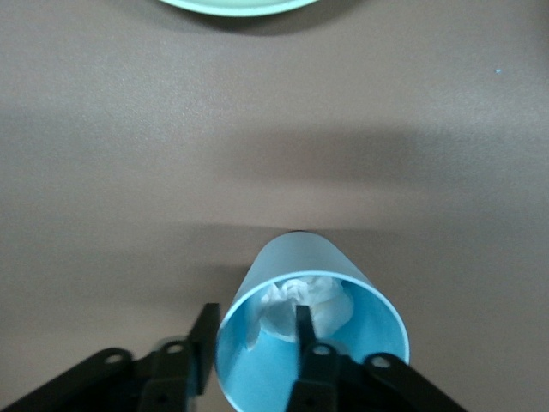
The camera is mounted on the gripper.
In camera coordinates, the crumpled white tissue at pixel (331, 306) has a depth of 179 millimeters.
